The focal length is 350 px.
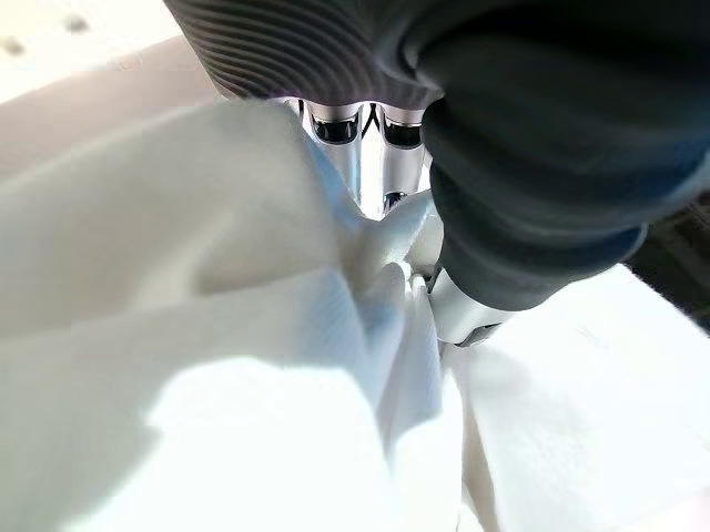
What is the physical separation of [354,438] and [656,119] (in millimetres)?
100

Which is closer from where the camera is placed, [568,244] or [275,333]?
[568,244]

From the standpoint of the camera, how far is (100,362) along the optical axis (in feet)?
0.370

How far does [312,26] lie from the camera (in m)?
0.138

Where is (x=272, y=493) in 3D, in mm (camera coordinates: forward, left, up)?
(95, 25, -56)

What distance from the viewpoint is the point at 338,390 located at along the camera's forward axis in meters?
0.109

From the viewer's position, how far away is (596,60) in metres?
0.046

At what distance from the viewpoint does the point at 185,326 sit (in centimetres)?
11.3

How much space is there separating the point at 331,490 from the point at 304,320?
0.049m

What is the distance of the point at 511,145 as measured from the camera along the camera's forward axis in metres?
0.061

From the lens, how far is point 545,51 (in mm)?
48

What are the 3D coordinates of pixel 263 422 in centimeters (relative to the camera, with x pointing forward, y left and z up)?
(10.1, 2.9, -3.9)

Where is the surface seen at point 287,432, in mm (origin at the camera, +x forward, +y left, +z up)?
(101, 22, -42)

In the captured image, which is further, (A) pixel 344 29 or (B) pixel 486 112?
(A) pixel 344 29

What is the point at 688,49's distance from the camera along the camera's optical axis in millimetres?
42

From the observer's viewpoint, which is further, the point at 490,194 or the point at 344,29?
the point at 344,29

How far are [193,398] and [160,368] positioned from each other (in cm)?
1.5

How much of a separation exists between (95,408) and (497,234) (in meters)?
0.124

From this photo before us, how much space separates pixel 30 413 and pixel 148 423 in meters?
0.042

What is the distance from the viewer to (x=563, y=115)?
0.052 meters
